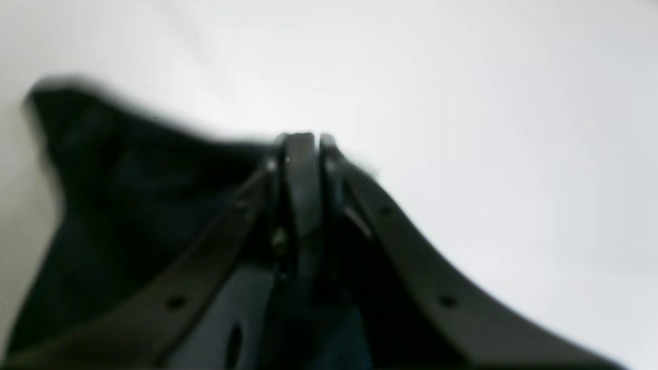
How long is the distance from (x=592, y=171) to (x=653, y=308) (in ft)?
0.288

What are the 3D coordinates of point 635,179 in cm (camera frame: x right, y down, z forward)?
(20.5, -0.3, 23.6)

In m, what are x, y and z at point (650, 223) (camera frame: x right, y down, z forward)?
(0.202, 0.024, 0.222)

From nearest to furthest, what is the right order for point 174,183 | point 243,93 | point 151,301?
1. point 151,301
2. point 174,183
3. point 243,93

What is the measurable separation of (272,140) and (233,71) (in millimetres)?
64

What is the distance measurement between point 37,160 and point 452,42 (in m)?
0.301

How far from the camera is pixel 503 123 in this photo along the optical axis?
24.6 cm

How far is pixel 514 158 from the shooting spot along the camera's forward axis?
23.4cm

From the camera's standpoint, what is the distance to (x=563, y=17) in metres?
0.299

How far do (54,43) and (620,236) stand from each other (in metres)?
0.400

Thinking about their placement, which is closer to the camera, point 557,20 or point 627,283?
point 627,283

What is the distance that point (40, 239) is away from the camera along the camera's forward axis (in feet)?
0.592

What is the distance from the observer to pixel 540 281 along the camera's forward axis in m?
0.200

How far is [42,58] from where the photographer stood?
0.754ft

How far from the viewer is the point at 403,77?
255 millimetres

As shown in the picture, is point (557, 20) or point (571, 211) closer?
point (571, 211)

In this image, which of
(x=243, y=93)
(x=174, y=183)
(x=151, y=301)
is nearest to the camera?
(x=151, y=301)

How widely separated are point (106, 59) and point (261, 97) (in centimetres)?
11.5

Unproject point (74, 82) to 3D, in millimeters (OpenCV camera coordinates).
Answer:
(-173, -70, 226)

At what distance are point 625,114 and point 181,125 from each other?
31.7cm

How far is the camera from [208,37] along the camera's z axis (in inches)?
9.97

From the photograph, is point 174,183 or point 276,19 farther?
point 276,19

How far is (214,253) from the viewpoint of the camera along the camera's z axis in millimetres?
69
